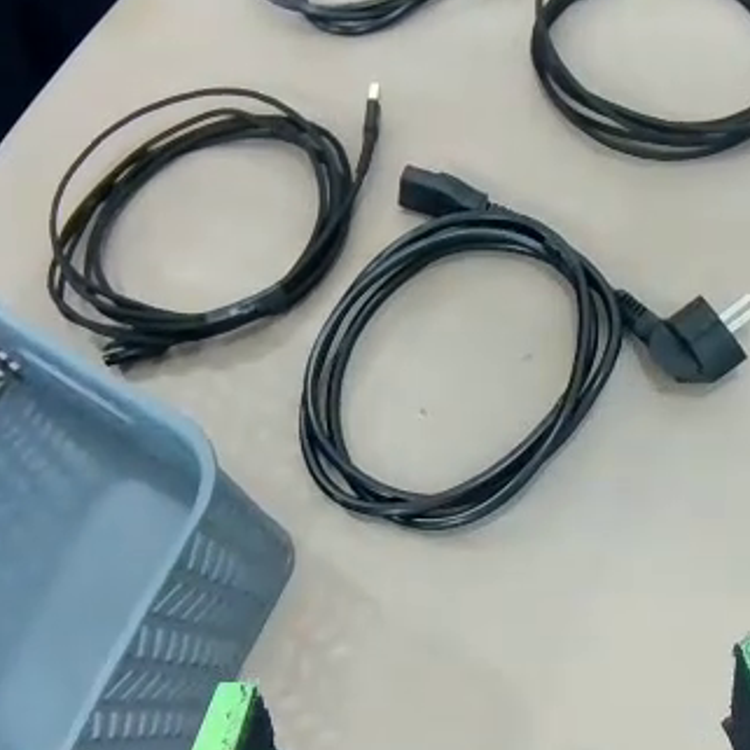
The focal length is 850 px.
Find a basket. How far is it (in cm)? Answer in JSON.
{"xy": [17, 575], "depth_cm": 38.1}
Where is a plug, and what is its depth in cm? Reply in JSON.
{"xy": [692, 346], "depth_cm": 37.0}
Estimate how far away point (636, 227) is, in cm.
42.2
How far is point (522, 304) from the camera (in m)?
0.412
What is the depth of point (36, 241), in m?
0.446
